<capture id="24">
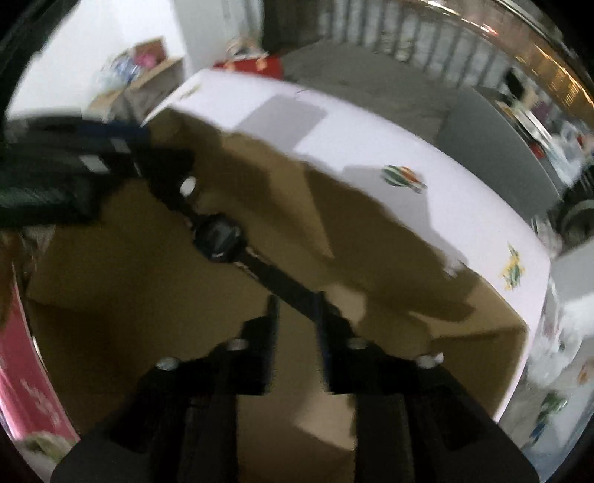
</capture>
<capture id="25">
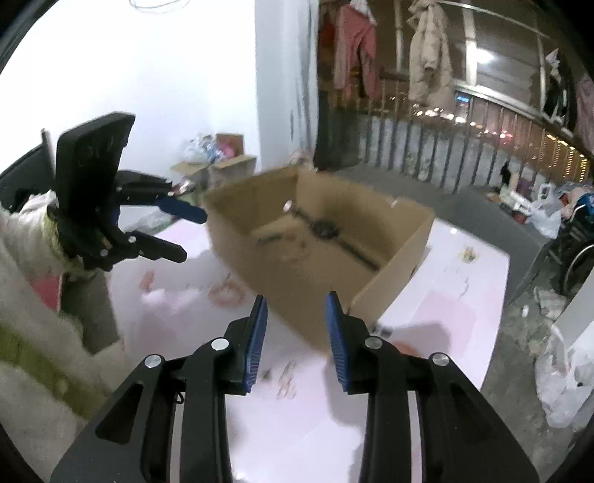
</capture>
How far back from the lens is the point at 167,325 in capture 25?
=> 27.7 cm
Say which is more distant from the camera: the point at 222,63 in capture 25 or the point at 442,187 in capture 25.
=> the point at 442,187 in capture 25
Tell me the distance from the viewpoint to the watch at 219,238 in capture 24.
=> 18.1 cm
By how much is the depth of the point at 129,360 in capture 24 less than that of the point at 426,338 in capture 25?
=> 10.0 cm
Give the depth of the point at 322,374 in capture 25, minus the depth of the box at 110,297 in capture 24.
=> 5.9 cm
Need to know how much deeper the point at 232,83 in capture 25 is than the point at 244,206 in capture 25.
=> 77.2 cm
